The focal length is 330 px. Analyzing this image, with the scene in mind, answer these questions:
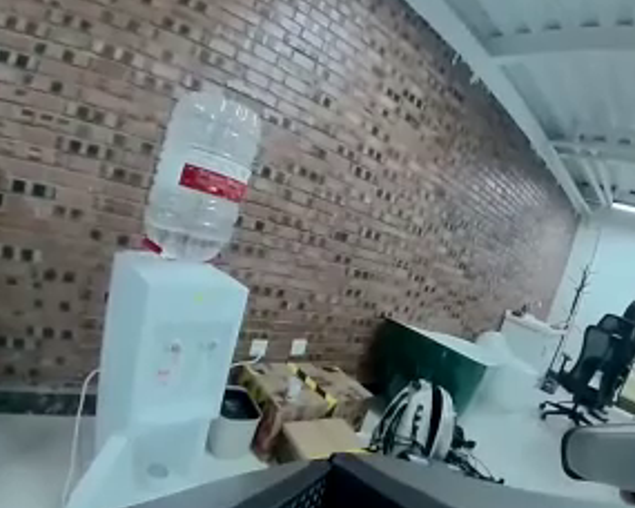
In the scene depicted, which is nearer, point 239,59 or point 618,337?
point 239,59

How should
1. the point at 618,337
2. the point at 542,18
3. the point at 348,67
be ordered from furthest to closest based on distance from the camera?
the point at 618,337
the point at 542,18
the point at 348,67

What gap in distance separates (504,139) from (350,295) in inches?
71.77

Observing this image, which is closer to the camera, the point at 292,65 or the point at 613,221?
the point at 292,65

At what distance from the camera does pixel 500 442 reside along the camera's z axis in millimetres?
1950

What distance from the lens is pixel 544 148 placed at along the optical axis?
2.890 meters

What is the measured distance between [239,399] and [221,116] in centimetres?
117.5

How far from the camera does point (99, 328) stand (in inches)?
45.44

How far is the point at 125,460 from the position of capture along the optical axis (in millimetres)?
711

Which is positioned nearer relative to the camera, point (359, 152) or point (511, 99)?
point (359, 152)

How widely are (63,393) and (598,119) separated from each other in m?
4.248

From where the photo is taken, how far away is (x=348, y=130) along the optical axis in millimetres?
1588

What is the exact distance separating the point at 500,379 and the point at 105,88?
3.140 m

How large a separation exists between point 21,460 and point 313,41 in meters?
2.005

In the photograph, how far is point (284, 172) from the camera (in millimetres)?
1456

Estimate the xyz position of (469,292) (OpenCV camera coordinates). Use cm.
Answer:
(125.4, 31.4, 263.1)

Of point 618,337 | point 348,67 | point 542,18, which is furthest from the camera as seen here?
point 618,337

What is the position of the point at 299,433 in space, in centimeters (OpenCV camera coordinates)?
(-7.0, 71.0, 122.2)

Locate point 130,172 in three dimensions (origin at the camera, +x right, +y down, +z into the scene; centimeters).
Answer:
(-67.1, -30.0, 110.8)

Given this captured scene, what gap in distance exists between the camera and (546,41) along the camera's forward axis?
70.28 inches

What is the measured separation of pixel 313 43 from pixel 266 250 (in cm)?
95.4

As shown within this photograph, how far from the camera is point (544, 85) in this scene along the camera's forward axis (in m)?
2.413

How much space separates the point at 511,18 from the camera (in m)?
1.870
